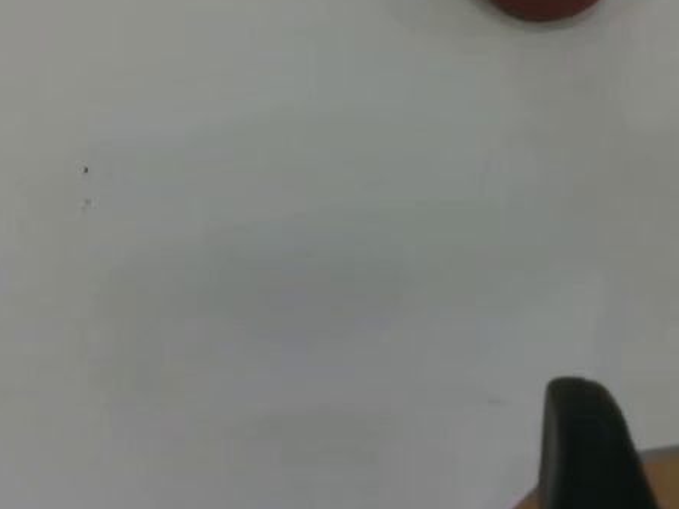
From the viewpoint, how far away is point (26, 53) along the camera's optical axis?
23.00 inches

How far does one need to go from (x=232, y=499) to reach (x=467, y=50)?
0.980ft

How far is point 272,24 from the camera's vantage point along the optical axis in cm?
58.5

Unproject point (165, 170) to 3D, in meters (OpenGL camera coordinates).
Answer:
(-0.100, 0.049, -0.545)

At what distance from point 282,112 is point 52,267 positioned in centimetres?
15.8

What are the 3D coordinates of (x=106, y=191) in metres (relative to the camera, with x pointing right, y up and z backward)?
(-0.133, 0.036, -0.541)

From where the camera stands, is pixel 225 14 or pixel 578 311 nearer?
pixel 578 311

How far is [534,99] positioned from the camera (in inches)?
21.73

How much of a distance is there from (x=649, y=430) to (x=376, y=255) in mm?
169

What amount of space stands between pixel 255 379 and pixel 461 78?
222 mm

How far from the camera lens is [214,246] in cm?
52.3

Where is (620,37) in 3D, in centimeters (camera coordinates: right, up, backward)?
(17.4, 13.5, -56.7)

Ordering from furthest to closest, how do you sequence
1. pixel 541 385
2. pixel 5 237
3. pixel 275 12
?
pixel 275 12
pixel 5 237
pixel 541 385

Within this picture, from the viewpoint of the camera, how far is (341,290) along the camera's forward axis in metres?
0.507

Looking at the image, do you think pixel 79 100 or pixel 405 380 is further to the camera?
pixel 79 100

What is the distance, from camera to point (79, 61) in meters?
0.580

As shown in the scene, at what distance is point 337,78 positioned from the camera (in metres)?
0.565

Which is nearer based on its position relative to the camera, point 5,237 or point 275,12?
point 5,237

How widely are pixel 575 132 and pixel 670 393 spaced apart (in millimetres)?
162

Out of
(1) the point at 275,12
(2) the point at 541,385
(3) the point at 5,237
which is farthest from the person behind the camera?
(1) the point at 275,12

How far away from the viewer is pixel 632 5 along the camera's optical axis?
57.7 centimetres

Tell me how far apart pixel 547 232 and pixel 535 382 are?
8.8cm

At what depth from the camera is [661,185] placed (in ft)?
1.714
